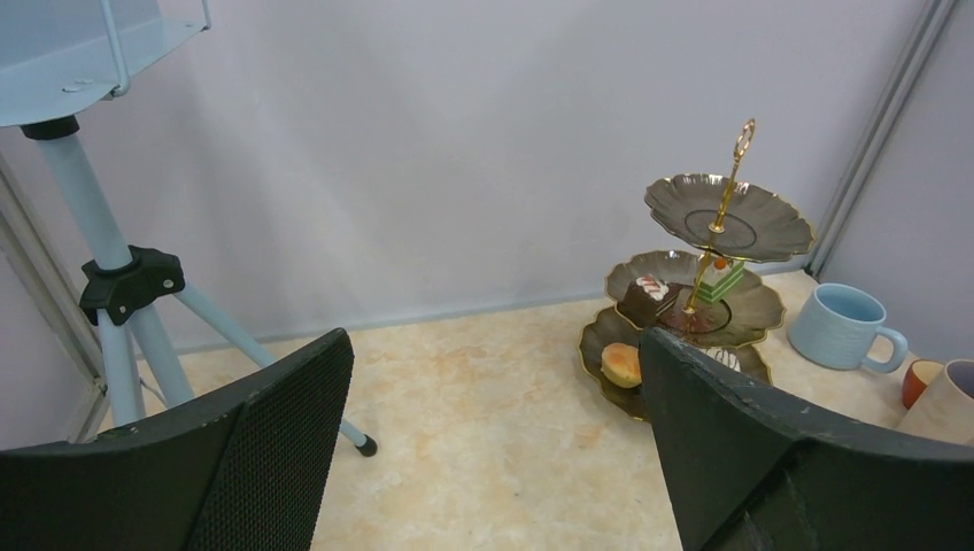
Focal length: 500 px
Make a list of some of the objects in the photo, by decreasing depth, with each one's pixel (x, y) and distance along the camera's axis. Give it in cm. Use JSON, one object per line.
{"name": "light blue mug", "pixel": [836, 327], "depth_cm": 67.3}
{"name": "round bread bun", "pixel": [620, 366], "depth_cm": 63.2}
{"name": "brown cup", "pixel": [920, 373], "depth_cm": 62.5}
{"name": "green cake slice", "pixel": [723, 273], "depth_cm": 58.4}
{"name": "chocolate cake", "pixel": [646, 299], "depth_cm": 56.6}
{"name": "three-tiered dessert stand", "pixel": [733, 219], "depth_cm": 55.1}

